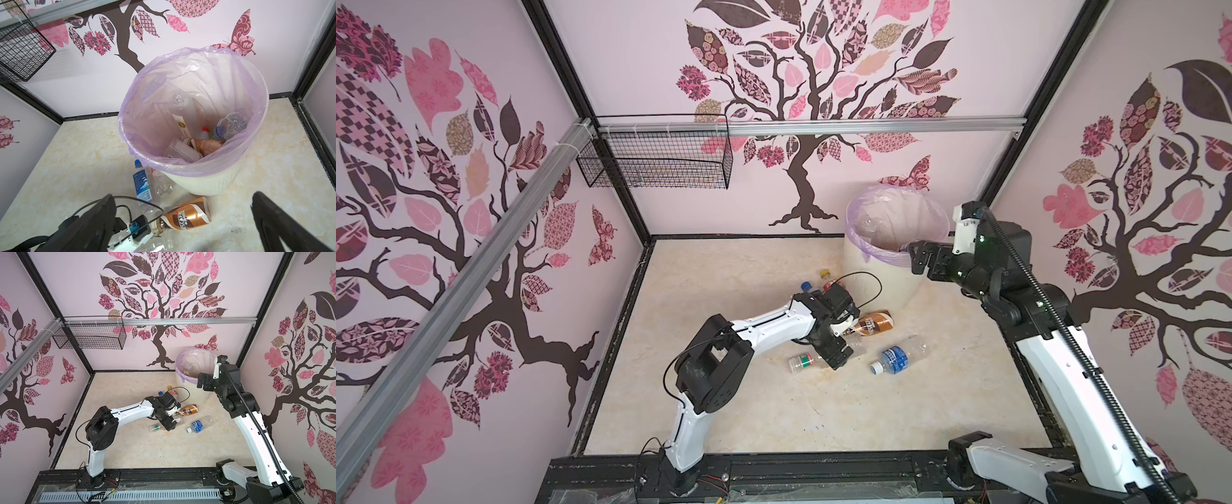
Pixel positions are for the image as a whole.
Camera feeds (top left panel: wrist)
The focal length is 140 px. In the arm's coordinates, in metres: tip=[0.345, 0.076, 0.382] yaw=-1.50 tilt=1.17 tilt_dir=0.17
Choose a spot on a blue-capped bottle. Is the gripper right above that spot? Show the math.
Blue-capped bottle: pixel (142, 185)
Spot straight below the gripper: (212, 234)
Error right in the image ≈ -0.194 m
Error up in the image ≈ 0.110 m
Image right, in the arm's axes = (cos(yaw), sin(yaw)) = (cos(-1.50), sin(-1.50)) = (0.071, -0.997)
Image up, in the arm's axes = (-sin(yaw), cos(yaw)) = (0.997, 0.071)
Move = error right × image right + error up × image up = -0.194 × (0.071, -0.997) + 0.110 × (0.997, 0.071) = (0.096, 0.201) m
Goal = tip + move = (0.345, 0.076) + (0.096, 0.201) = (0.441, 0.277) m
Distance to move = √(0.096² + 0.201²) = 0.223 m
Lined up (within 0.02 m)? 0.223 ≥ 0.02, so no
